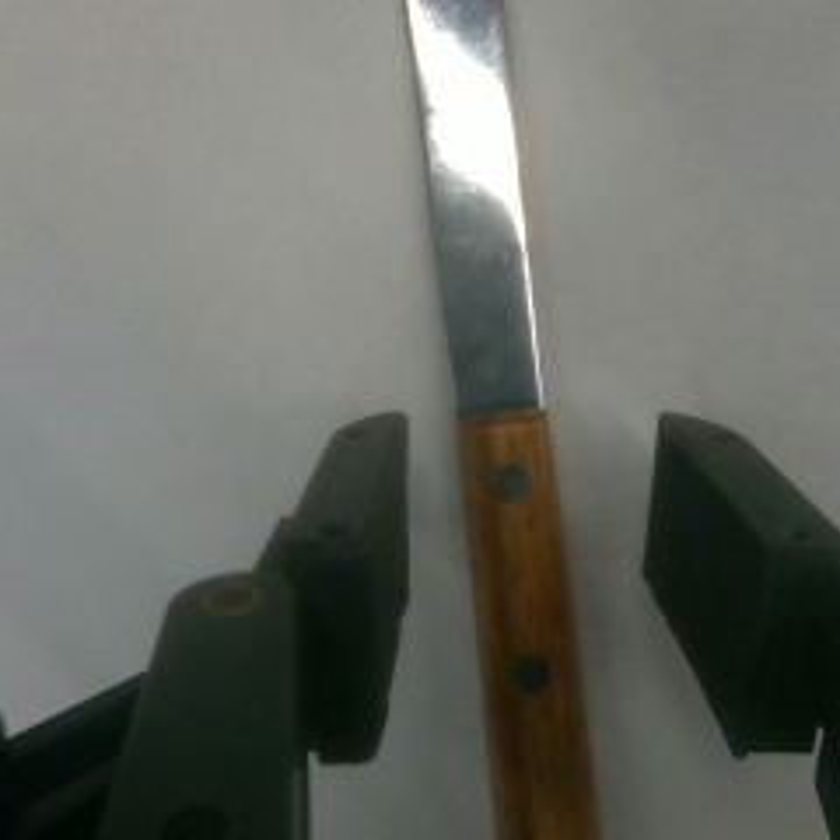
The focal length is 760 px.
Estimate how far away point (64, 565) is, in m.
0.12
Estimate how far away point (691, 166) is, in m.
0.12
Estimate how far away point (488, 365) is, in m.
0.12
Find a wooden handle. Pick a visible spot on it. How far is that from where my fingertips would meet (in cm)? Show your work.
Where the fingertips would meet: pixel (521, 464), depth ≈ 11.2 cm
Wooden handle: pixel (519, 582), depth ≈ 11.2 cm
Forward = object depth - fingertip depth = 11.2 - 11.2 = 0.0 cm
Right of the fingertips ≈ 0.0 cm
Down from the fingertips ≈ 1.7 cm
Total distance = √(forward² + right² + down²) = √(0.0² + 0.0² + 1.7²) = 1.7 cm
